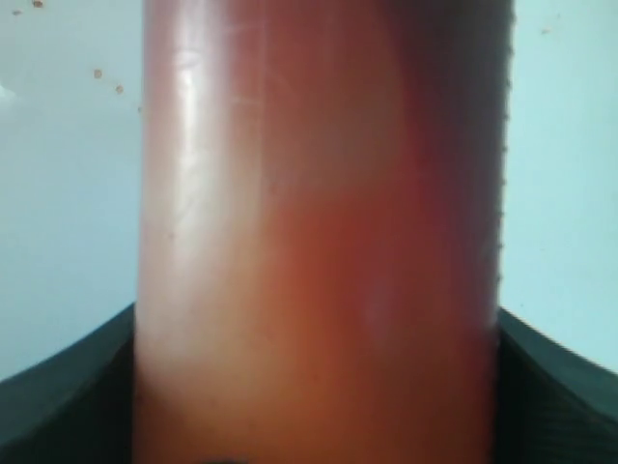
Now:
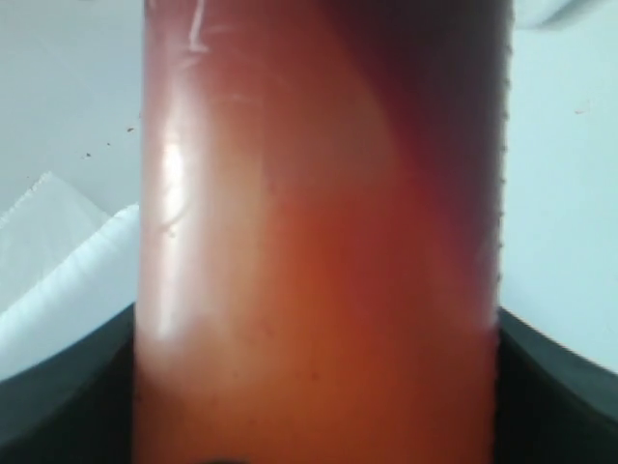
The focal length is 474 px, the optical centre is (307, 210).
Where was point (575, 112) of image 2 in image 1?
[558, 26]
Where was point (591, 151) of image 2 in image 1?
[564, 81]
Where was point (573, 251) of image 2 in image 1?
[512, 214]
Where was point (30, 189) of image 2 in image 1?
out of view
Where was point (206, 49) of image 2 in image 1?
moved
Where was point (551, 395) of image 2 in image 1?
on the gripper
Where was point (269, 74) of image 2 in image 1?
moved
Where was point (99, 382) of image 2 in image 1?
on the gripper
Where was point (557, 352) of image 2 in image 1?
on the gripper
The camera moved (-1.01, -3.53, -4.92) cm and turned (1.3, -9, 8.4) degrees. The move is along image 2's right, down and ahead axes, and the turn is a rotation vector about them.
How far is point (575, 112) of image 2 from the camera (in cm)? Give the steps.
In image 1: (558, 26)
Lens distortion: small
With the camera's turn undone = (558, 26) rotated by (-1.3, 9, -8.4) degrees = (626, -23)
Parallax in y = -23 − 112 = -135 px
Pixels from centre = -23 − 210 = -233 px
Depth = (focal length × move down − pixels from centre × move ahead) / parallax = (474 × (-3.53) − (-233) × (-4.92)) / (-135) = (-1673.22 − 1146.36) / (-135) = -2819.58 / (-135) = 20.9 cm
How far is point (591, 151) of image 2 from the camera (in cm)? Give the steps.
In image 1: (564, 81)
Lens distortion: small
With the camera's turn undone = (564, 81) rotated by (-1.3, 9, -8.4) degrees = (643, 35)
Parallax in y = 35 − 151 = -116 px
Pixels from centre = 35 − 210 = -175 px
Depth = (focal length × move down − pixels from centre × move ahead) / parallax = (474 × (-3.53) − (-175) × (-4.92)) / (-116) = (-1673.22 − 861) / (-116) = -2534.22 / (-116) = 21.8 cm
